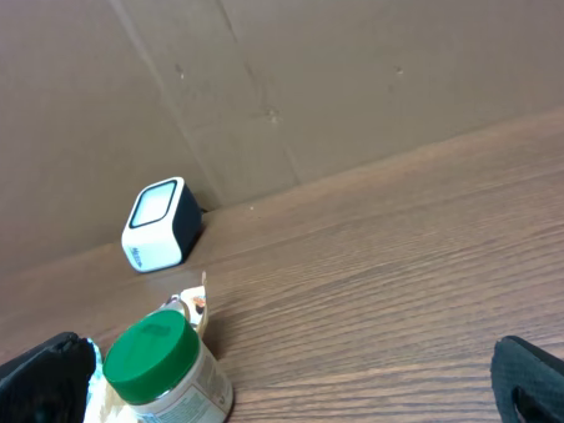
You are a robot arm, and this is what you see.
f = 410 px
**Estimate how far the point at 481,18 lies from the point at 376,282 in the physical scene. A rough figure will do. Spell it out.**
Fourteen inches.

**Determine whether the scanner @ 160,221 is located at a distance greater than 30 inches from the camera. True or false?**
False.

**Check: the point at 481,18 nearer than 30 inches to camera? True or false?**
True.

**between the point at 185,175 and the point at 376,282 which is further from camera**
The point at 185,175.

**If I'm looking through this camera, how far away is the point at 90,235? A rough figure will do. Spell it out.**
Thirty-one inches.

